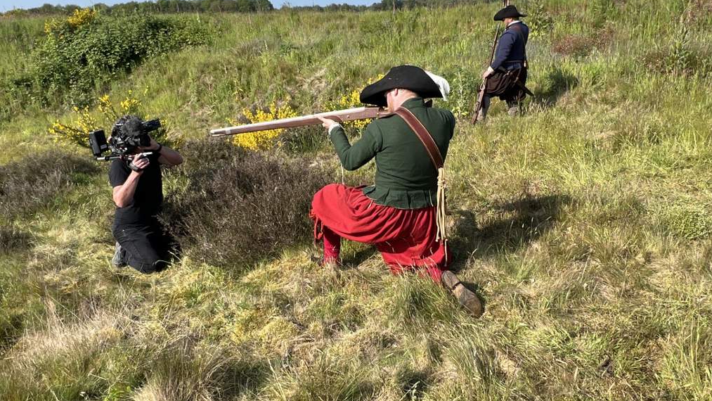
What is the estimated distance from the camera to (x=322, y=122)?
3.47m

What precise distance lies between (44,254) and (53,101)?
29.3 feet

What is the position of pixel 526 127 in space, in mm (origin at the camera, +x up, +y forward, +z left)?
(946, 5902, -2195)

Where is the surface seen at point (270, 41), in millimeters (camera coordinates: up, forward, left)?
(3918, 11089, 2095)

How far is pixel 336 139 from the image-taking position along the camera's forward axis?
3.19m

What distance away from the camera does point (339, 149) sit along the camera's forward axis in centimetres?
312

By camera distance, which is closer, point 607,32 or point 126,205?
point 126,205

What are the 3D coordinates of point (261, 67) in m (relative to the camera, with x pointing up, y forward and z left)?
(2.85, 9.69, 2.04)

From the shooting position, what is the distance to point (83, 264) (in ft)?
14.5

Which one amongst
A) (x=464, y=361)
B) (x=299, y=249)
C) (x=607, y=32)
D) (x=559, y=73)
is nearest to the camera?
(x=464, y=361)

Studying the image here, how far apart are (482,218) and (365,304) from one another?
1.62m

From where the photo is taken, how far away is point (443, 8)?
12.9 meters

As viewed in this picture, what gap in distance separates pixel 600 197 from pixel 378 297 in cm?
225

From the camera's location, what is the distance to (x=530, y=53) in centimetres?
898

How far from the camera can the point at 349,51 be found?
10046 millimetres

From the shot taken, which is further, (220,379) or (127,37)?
(127,37)

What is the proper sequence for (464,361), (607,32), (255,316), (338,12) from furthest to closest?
(338,12) > (607,32) > (255,316) > (464,361)

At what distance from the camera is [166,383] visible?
2.50 metres

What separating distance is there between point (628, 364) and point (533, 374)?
1.70 ft

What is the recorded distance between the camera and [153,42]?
39.6 feet

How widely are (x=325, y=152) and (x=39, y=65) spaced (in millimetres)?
10093

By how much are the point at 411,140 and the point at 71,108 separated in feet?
36.2

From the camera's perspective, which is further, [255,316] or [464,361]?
[255,316]
